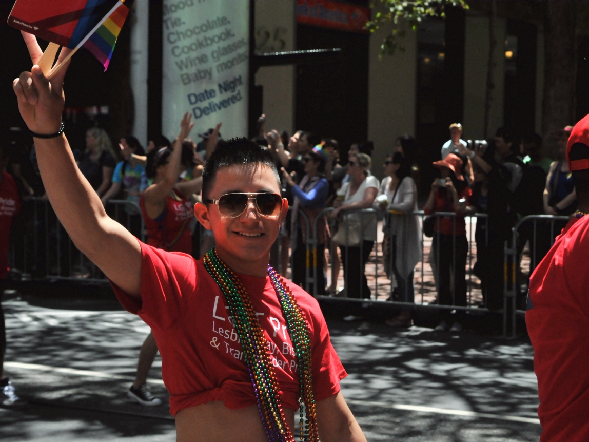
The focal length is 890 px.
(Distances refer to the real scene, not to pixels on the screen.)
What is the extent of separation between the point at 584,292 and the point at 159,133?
10.4m

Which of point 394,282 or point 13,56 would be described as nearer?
point 394,282

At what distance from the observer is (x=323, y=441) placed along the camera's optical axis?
2542mm

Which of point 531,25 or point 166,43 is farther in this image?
point 531,25

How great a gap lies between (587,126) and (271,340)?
1063mm

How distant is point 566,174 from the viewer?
8995mm

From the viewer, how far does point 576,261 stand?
2.24 metres

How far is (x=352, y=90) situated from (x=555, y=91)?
376 inches

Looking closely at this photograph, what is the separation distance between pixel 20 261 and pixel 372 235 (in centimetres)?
476

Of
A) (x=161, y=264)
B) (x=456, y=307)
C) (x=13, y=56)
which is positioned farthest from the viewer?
(x=13, y=56)

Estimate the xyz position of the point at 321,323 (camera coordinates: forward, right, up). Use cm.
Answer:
(260, 8, -30)

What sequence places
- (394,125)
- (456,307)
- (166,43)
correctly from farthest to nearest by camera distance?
(394,125) → (166,43) → (456,307)

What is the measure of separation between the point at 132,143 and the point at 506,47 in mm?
19601

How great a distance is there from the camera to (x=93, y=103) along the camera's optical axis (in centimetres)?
1845

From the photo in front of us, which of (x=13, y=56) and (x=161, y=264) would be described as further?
(x=13, y=56)

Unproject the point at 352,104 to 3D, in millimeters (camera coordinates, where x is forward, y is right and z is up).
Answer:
(24829, 1632, 3250)

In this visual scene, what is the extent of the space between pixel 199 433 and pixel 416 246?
24.1 ft

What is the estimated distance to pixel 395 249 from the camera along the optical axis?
9.57 metres

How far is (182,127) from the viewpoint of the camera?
7070mm

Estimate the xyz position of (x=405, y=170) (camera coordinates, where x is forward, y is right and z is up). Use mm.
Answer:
(9754, 1222, 553)

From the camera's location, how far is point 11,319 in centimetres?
943

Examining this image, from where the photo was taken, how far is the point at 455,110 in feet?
88.8

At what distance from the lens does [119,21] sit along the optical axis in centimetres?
220
